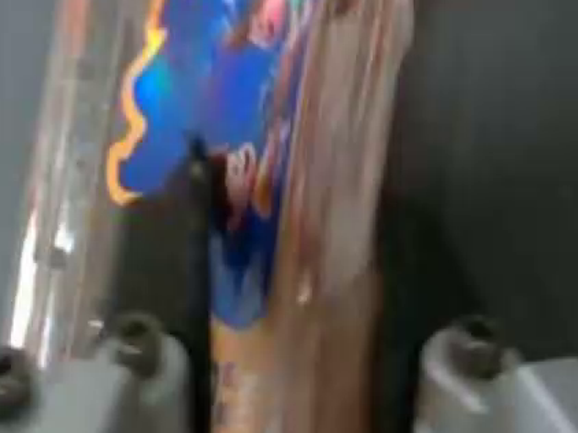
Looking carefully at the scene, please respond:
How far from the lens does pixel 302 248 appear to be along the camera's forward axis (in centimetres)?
12.1

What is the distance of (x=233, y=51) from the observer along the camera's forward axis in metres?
0.128

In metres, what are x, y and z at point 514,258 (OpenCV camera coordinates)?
(0.042, 0.006, 0.133)

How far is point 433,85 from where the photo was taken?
5.81 inches

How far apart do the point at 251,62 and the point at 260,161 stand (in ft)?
0.048

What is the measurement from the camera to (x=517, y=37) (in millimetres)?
139

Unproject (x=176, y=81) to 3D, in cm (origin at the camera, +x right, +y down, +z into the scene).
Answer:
(-2.3, -2.0, 13.2)

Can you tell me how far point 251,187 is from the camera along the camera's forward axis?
0.405ft

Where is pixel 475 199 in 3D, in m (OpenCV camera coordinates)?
(0.037, -0.003, 0.139)

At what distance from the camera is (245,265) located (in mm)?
122

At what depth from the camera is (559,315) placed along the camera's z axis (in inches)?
4.99

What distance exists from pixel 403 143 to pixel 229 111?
0.042m

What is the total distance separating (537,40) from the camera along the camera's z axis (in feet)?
0.450

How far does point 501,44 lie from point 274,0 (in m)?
0.048

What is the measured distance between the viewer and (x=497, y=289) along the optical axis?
0.133 meters
